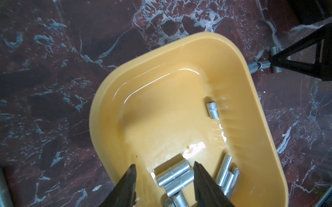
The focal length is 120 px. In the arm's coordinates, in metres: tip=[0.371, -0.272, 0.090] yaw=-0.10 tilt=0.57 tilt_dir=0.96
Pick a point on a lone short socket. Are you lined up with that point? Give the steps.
Lone short socket: pixel (213, 110)
Where the gripper would land: (150, 143)
Error right in the image ≈ 0.093 m
Error up in the image ≈ 0.042 m
Image right, in the arm's axes = (cos(yaw), sin(yaw)) = (cos(-0.10), sin(-0.10)) = (0.995, -0.100)
Image up, in the arm's axes = (-sin(yaw), cos(yaw)) = (0.100, 0.995)
Move = error right × image right + error up × image up = 0.093 × (0.995, -0.100) + 0.042 × (0.100, 0.995) = (0.097, 0.032) m
Goal = tip + move = (0.371, -0.272) + (0.097, 0.032) = (0.468, -0.240) m
Distance to move = √(0.097² + 0.032²) = 0.102 m
Lined up (within 0.02 m)? 0.102 ≥ 0.02, so no
